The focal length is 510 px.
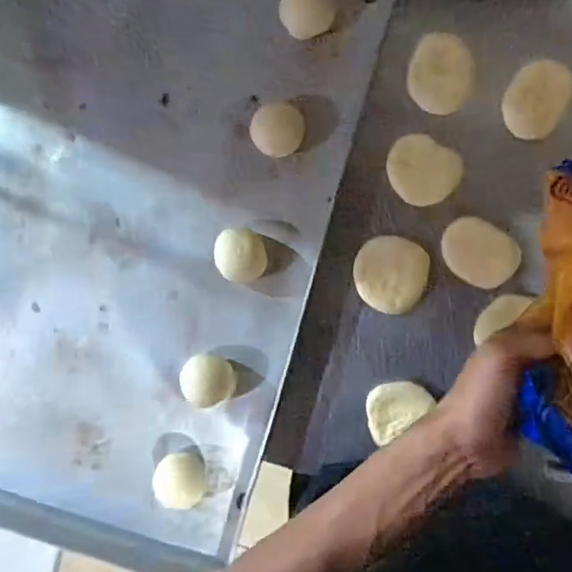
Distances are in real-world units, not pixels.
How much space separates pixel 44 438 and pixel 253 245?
0.336 m

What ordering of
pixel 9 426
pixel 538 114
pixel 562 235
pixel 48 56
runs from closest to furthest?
1. pixel 562 235
2. pixel 538 114
3. pixel 48 56
4. pixel 9 426

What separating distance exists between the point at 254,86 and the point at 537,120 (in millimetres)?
290

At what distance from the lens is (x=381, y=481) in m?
0.349

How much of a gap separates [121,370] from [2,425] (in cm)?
16.5

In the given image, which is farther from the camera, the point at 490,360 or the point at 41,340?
the point at 41,340

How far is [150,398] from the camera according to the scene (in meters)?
0.590

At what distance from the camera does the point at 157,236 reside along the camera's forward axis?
1.856 feet

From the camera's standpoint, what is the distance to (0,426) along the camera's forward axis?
2.064 ft

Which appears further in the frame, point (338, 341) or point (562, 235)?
point (338, 341)

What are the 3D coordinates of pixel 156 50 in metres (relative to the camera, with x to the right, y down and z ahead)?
(-0.137, -0.251, 0.538)

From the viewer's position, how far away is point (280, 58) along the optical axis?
524mm

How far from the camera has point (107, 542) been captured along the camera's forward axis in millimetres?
617

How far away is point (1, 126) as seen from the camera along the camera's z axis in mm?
573

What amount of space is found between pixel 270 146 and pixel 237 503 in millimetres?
392

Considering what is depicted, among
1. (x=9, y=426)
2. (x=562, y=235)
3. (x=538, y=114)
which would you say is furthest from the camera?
(x=9, y=426)

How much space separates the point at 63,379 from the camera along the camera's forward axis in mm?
598

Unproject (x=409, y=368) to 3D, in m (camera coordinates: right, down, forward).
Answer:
(0.137, 0.090, 0.565)

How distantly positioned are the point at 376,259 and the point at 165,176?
24.3cm

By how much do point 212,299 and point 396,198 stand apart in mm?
227

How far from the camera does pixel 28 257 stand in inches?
22.97

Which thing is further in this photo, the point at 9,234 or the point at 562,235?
the point at 9,234

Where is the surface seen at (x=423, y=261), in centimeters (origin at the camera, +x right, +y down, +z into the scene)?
(14.3, -2.6, 52.2)
